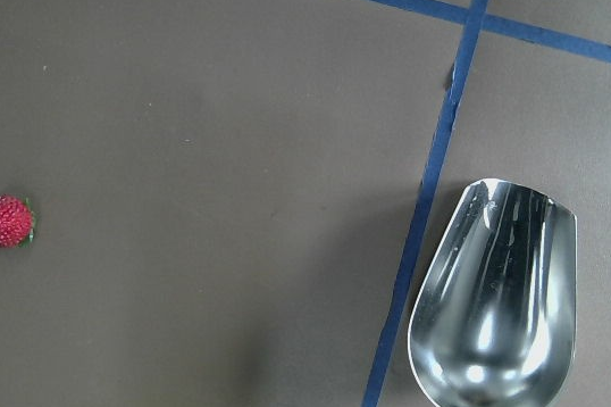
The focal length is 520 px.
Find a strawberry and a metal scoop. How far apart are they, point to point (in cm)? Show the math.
Strawberry: at (5, 219), depth ≈ 31.7 cm
Metal scoop: at (495, 306), depth ≈ 31.0 cm
Difference in the image plane ≈ 29.8 cm
Depth difference = 31.7 - 31.0 = 0.7 cm
Total distance = √(difference in the image plane² + depth difference²) = √(29.8² + 0.7²) = 29.8 cm
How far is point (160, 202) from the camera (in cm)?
33.9
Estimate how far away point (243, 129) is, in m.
0.334
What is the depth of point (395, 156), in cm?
33.4
